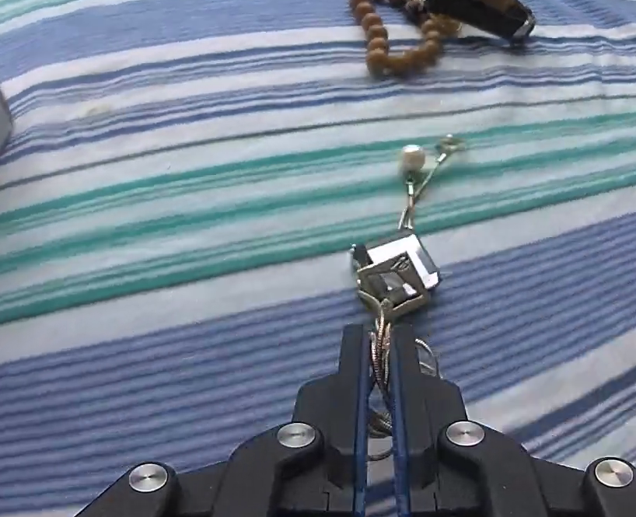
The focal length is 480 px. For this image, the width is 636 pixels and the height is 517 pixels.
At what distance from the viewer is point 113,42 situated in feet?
0.73

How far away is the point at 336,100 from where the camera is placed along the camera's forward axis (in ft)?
0.71

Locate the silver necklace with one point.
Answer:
[382,364]

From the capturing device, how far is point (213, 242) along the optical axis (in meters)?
0.17

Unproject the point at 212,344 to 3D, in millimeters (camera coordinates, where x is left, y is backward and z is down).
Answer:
(36, -157, 29)

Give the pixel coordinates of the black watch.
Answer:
[476,2]

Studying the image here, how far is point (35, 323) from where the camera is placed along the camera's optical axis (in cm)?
15.1

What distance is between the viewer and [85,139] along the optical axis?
0.628 ft

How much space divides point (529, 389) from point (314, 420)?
0.11 meters

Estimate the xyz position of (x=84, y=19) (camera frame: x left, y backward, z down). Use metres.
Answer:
(0.141, -0.231, -0.134)

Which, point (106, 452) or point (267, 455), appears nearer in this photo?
point (267, 455)

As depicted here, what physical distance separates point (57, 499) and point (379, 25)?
0.26 metres

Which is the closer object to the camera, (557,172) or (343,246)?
(343,246)

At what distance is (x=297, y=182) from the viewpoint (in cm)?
19.2

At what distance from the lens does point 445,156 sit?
0.21 metres

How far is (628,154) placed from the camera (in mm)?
224

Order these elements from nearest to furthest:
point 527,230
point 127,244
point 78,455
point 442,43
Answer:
1. point 78,455
2. point 127,244
3. point 527,230
4. point 442,43

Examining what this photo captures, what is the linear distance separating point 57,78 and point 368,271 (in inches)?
7.16

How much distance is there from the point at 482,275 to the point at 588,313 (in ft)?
0.16
